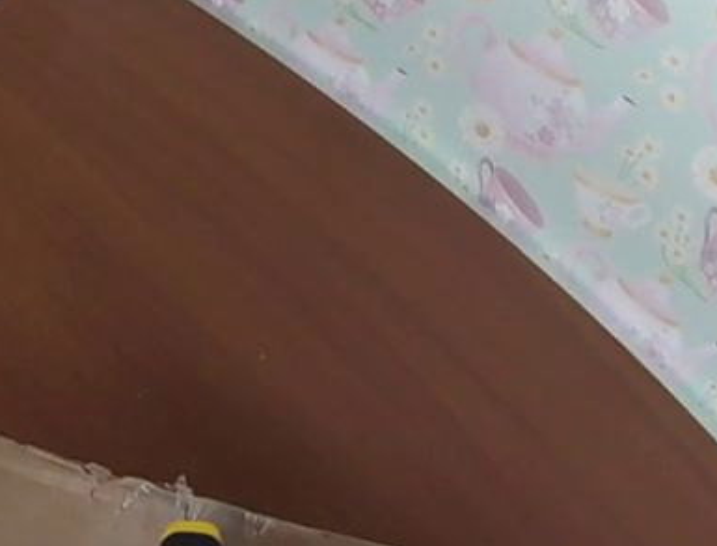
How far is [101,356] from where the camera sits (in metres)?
0.411

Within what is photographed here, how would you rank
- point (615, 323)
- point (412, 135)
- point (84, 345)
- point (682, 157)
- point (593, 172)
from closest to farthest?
point (84, 345) < point (682, 157) < point (593, 172) < point (615, 323) < point (412, 135)

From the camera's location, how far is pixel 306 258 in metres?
0.500

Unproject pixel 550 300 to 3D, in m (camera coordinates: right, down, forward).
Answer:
(0.138, 0.018, 0.549)

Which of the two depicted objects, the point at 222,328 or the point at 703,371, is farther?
the point at 703,371

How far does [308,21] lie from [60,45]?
8.04 inches

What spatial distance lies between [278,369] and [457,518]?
132 mm

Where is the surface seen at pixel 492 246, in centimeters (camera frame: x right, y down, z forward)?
(9.7, -1.9, 56.3)

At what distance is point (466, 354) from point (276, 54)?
1.089ft

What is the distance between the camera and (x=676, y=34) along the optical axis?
457 mm

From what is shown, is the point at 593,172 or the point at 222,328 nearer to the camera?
the point at 222,328

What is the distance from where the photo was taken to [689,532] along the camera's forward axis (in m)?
0.469

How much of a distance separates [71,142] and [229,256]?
13.8 cm

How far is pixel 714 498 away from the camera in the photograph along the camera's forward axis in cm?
49.3

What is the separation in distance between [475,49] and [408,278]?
0.181 m

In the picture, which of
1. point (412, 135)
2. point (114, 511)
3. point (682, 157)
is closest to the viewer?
point (114, 511)

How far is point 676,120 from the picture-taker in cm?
48.6

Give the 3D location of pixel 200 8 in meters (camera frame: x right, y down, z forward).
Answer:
(-0.129, -0.230, 0.642)

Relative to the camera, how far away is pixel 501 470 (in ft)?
1.475

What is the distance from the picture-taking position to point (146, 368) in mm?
416

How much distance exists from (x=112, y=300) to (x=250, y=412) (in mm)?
103

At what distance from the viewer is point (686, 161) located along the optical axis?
49.6 cm

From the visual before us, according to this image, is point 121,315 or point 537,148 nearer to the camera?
point 121,315
